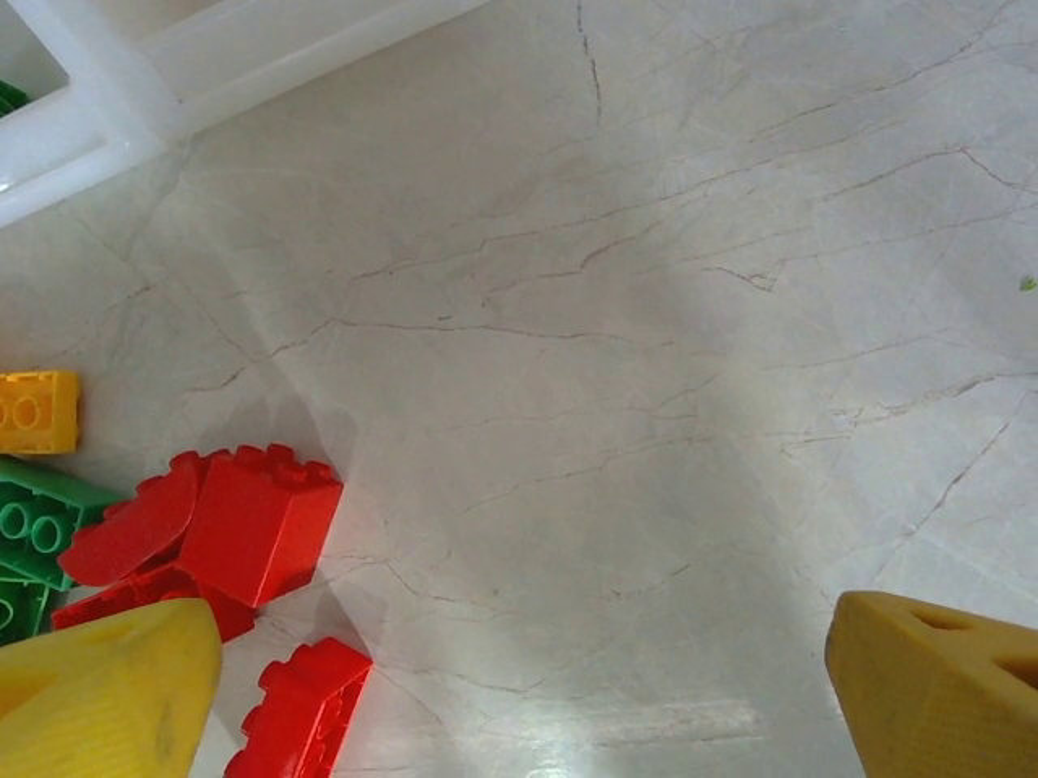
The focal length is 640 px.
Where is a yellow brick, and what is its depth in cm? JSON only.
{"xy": [38, 401], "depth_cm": 24.3}
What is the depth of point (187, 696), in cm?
8.6
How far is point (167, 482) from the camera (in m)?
0.204
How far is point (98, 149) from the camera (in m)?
0.214
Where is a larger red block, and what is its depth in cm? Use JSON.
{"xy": [265, 511], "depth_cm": 19.4}
